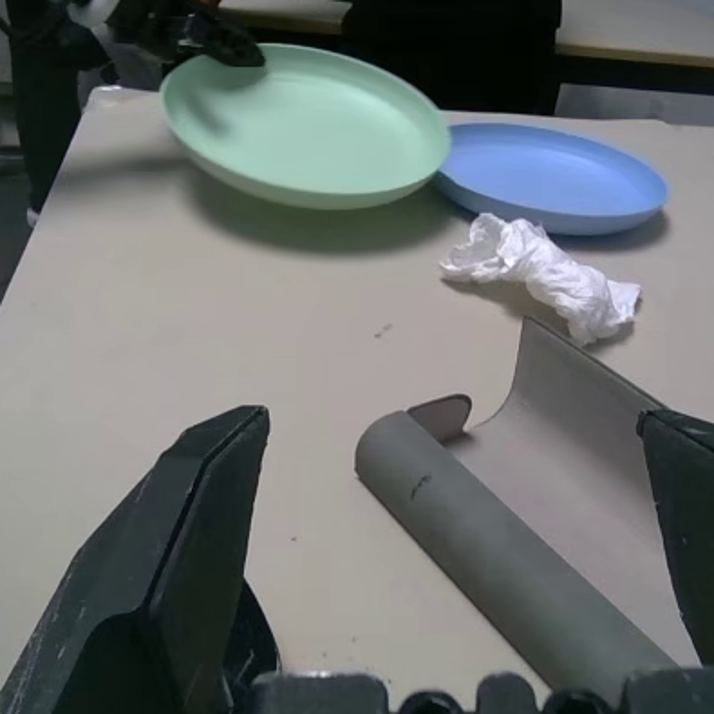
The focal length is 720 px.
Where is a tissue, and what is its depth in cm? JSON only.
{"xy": [503, 252], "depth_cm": 39.1}
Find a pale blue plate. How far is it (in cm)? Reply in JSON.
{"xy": [575, 185], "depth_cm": 56.5}
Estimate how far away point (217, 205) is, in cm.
46.1
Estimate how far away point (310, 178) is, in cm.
47.6
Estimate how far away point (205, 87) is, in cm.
50.0
